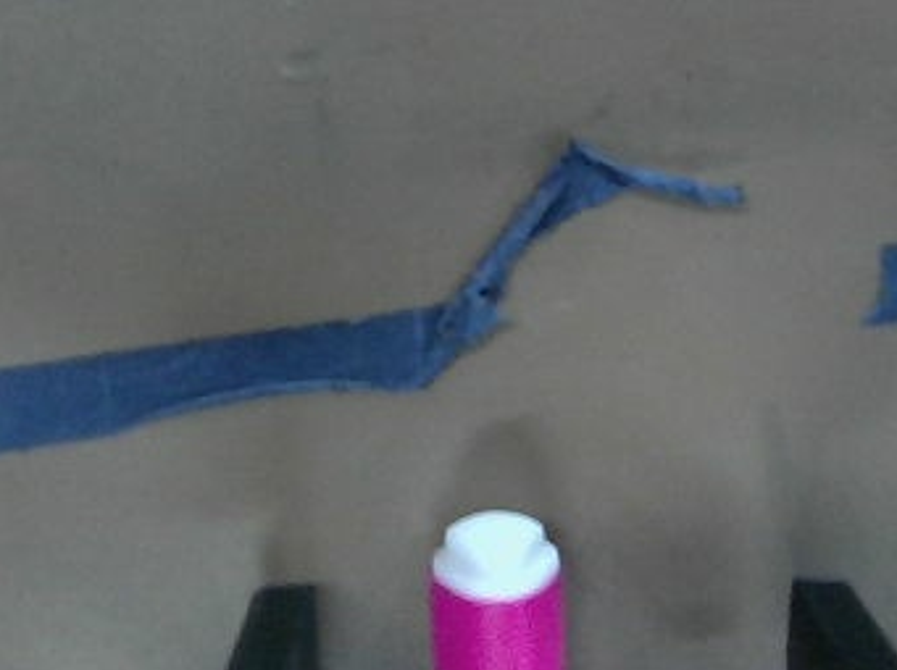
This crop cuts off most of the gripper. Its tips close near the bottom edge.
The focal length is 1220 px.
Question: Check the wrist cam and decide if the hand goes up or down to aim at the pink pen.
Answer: up

